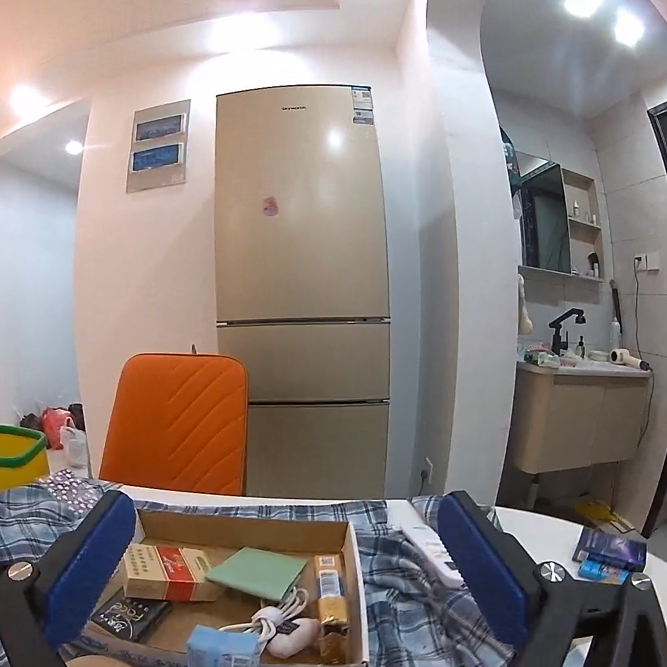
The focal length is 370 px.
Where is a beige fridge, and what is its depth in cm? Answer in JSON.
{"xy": [301, 271], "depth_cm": 103.0}
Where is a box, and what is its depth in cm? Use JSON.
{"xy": [219, 537], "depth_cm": 36.8}
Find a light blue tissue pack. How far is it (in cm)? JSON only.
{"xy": [222, 661], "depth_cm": 16.1}
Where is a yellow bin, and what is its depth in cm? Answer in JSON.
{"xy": [11, 467], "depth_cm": 37.9}
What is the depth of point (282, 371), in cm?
108.9
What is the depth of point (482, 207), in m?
1.006
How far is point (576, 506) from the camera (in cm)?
150.7
